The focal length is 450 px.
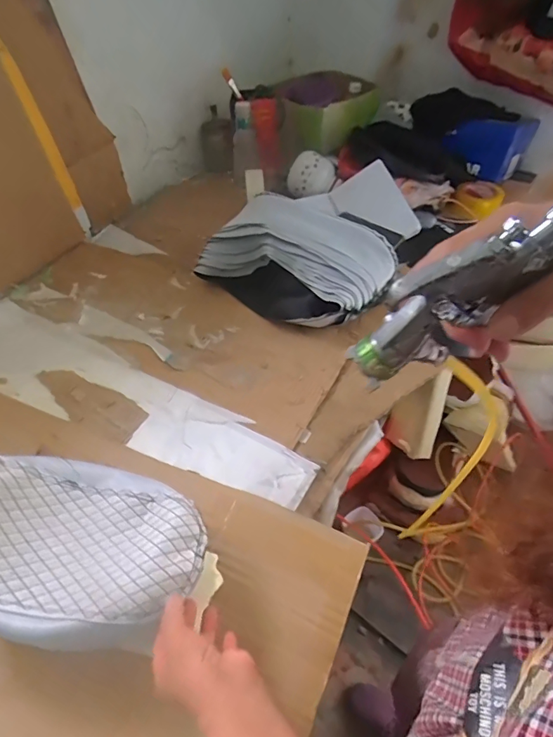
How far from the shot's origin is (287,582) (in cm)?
55.2

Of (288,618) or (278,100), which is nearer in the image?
(288,618)

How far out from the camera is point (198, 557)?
0.482 meters

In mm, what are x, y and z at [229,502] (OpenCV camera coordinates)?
(-64, 184, 614)

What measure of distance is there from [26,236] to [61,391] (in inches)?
15.67

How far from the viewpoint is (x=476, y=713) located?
28.3 centimetres

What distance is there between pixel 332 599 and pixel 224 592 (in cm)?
13.3

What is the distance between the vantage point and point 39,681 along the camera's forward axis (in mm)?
499

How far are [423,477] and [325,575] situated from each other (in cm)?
80.5

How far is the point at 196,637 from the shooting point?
38.7cm

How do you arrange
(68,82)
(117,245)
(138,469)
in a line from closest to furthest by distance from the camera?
(138,469) → (68,82) → (117,245)

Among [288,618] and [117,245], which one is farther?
[117,245]

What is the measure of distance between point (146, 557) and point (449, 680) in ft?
1.013

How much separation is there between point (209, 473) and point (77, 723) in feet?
1.020

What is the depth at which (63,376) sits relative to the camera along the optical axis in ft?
2.581

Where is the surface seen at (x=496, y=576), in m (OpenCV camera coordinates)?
(0.600, 0.565, 1.214)

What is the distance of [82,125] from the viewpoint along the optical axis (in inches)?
36.12

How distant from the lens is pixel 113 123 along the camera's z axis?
103.9 centimetres

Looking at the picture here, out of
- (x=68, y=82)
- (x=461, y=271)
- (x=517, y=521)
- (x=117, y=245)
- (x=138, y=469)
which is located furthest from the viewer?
(x=517, y=521)

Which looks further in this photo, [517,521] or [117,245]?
[517,521]

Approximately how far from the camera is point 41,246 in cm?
97.0

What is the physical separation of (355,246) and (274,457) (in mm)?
381

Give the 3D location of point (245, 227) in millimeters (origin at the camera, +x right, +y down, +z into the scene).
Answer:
(-59, -268, 849)
